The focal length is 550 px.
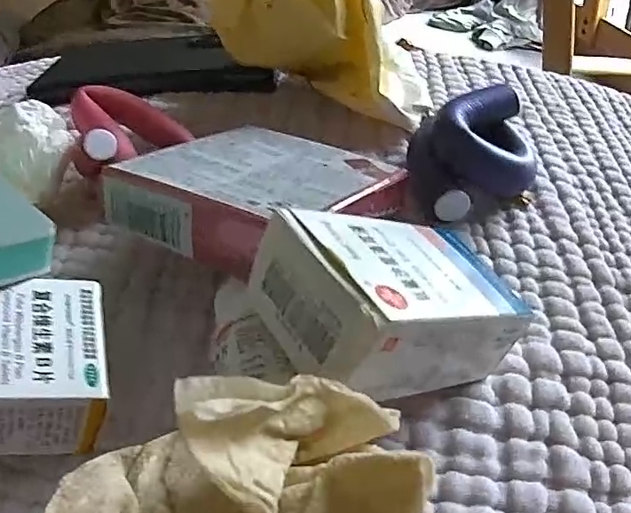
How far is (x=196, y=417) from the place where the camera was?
0.078 m

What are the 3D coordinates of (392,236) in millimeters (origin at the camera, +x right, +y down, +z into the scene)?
(21, -6, 147)

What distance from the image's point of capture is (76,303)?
0.138 meters

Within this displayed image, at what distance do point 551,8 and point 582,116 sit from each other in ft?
2.905

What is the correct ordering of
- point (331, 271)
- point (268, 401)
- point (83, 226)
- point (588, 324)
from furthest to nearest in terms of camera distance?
point (83, 226) > point (588, 324) > point (331, 271) > point (268, 401)

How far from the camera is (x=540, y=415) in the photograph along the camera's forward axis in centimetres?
15.6

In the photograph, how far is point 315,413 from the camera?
0.090 metres

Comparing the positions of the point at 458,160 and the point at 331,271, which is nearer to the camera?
the point at 331,271

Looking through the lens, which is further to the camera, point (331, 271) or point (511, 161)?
point (511, 161)

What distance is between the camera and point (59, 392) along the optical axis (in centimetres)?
11.8

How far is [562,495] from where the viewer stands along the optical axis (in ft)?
0.446

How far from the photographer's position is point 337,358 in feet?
0.386

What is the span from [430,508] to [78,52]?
361 millimetres

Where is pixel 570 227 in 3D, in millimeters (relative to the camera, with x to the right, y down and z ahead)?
(112, -17, 225)

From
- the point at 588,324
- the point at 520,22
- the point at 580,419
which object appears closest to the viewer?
the point at 580,419

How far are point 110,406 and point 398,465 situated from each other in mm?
108

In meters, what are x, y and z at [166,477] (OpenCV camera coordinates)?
(-0.024, 0.036, 0.082)

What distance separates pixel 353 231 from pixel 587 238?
138 millimetres

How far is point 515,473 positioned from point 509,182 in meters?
0.122

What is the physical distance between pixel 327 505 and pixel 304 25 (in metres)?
0.220

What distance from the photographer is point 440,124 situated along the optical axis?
221 mm

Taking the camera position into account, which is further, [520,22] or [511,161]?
[520,22]

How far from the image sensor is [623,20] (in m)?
1.870
